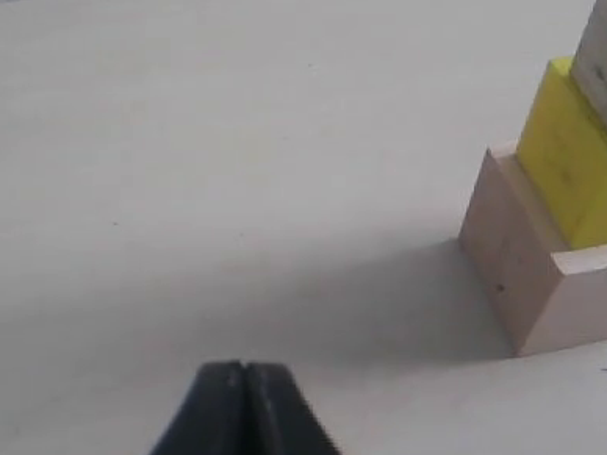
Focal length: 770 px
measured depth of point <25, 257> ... 43cm
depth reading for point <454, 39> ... 56cm
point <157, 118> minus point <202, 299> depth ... 8cm
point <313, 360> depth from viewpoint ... 40cm
